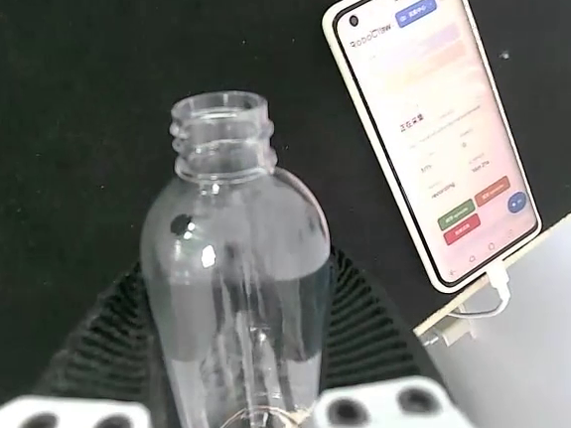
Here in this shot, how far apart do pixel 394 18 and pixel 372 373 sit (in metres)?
0.182

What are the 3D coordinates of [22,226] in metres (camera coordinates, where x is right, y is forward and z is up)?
(-0.111, 0.187, -0.005)

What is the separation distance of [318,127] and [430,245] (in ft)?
0.297

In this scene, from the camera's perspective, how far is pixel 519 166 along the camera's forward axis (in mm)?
258

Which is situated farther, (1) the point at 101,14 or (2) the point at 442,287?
(2) the point at 442,287

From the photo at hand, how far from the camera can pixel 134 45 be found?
0.186 m

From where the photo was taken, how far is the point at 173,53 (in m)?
0.191

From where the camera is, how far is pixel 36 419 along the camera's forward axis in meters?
0.075

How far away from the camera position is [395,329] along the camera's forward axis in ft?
0.329

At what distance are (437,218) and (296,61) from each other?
112 millimetres

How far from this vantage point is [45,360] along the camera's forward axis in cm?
20.1

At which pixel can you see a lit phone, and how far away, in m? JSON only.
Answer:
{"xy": [432, 136], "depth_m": 0.235}

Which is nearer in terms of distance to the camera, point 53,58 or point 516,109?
point 53,58

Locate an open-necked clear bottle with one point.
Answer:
(234, 216)

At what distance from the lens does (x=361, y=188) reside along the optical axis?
0.752 feet

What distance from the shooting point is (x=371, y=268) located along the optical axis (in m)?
0.239

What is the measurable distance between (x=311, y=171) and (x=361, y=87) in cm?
4.7

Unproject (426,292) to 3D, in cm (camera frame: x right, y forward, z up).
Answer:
(7.7, 25.2, -4.3)
